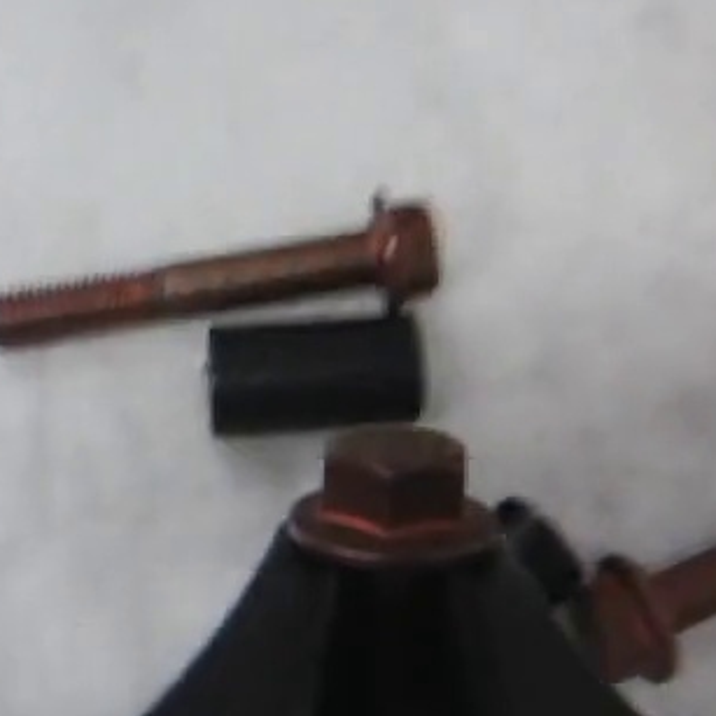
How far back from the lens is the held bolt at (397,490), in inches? 4.1 in
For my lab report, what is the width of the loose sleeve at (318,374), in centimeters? 1.5 cm
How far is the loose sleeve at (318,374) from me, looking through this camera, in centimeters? 16.1 cm
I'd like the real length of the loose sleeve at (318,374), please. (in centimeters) 3.0 cm
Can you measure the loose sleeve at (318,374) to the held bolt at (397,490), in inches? 2.3 in
